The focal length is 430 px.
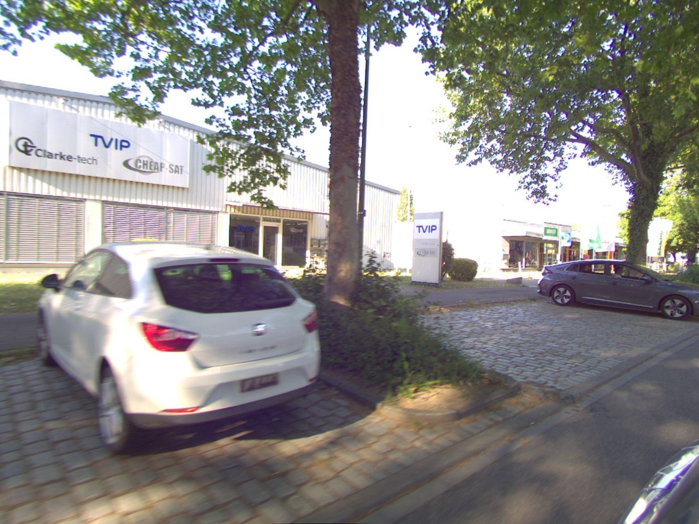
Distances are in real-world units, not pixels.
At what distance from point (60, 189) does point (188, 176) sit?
4.73 metres

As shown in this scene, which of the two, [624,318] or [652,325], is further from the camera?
[624,318]

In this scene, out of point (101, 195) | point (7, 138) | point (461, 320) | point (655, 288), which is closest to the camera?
point (461, 320)

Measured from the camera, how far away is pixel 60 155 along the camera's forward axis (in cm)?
1438

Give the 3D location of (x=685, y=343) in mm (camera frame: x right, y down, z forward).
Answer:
(6085, 1412, 8287)

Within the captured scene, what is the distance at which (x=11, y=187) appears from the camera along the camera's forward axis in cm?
1358

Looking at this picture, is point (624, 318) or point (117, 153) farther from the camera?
point (117, 153)

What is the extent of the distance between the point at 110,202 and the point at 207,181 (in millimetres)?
4030

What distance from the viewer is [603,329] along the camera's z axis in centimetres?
912

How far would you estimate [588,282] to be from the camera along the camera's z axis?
43.2 ft

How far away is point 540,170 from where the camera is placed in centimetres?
1992

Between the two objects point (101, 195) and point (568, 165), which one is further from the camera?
point (568, 165)

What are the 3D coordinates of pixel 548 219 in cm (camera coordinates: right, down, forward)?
(1668, -344, 3758)

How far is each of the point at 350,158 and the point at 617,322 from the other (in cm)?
790

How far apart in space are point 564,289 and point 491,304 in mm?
3021

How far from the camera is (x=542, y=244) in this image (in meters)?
45.8

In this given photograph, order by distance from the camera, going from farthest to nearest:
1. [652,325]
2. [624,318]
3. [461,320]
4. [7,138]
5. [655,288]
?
[7,138] > [655,288] > [624,318] > [652,325] > [461,320]

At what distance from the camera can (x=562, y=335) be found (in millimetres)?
8120

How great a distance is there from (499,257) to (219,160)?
30451mm

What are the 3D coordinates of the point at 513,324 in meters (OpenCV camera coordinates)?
(3.36, 1.23, 9.13)

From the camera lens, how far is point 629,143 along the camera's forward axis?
49.2 feet

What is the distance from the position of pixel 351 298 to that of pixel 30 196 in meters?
13.9

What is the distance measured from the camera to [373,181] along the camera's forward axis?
25.5m
